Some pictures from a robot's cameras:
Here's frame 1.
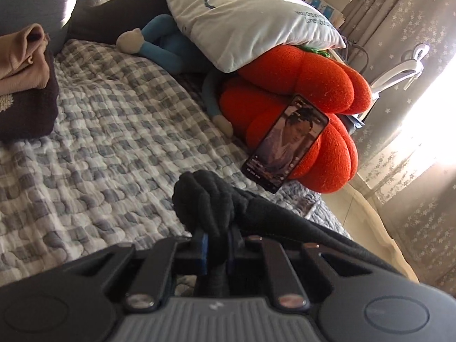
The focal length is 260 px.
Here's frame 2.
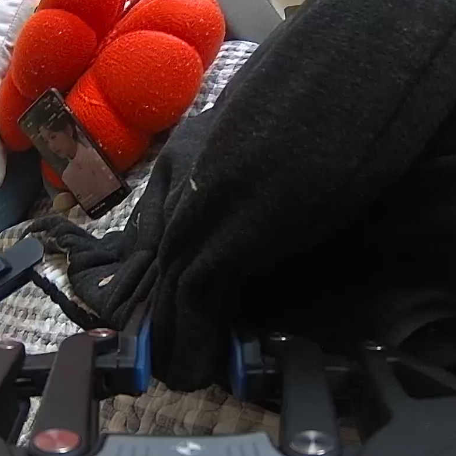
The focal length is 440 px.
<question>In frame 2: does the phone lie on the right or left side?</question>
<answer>left</answer>
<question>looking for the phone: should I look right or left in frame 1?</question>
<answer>right</answer>
